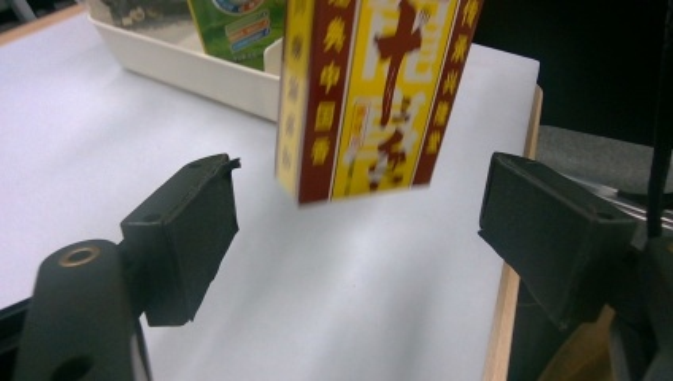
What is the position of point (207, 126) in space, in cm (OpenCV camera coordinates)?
(-10.6, -5.3, 28.1)

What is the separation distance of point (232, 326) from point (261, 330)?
0.01 meters

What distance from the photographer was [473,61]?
0.36 meters

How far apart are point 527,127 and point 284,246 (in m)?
0.23

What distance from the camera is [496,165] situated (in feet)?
0.26

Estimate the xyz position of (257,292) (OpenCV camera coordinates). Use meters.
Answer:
(-0.043, 0.056, 0.190)

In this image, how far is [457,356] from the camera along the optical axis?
17.2 cm

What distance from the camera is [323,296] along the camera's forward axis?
19.0 cm

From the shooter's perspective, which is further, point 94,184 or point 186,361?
point 94,184

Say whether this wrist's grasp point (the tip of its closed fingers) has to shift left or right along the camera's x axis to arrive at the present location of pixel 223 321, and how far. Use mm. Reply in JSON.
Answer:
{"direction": "left", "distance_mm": 64}

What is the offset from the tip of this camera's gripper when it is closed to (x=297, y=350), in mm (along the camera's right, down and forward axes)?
(-24, 84, 63)

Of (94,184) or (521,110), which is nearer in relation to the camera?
(94,184)

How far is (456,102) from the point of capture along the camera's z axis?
1.030 feet

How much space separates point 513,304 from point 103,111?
1.109 ft

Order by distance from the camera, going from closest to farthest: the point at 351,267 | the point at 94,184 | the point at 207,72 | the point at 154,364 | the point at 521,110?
the point at 154,364
the point at 351,267
the point at 94,184
the point at 207,72
the point at 521,110

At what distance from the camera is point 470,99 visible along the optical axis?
318 millimetres

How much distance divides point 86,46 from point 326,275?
0.36 m

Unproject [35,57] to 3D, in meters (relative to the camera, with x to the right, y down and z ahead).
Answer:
(-0.299, -0.132, 0.340)

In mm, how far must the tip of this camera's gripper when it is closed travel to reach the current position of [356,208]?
125

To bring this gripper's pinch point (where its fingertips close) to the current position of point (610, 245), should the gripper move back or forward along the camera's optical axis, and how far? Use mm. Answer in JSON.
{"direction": "back", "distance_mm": 54}

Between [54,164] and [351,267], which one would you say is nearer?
[351,267]

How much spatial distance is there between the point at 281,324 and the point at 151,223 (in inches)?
5.47

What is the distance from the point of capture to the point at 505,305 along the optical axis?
0.19 m

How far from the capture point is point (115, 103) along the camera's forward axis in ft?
0.97

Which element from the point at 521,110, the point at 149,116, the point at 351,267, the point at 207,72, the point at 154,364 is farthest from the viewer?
the point at 521,110

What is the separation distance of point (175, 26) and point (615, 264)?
36.3 cm

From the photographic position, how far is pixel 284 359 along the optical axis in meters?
0.17
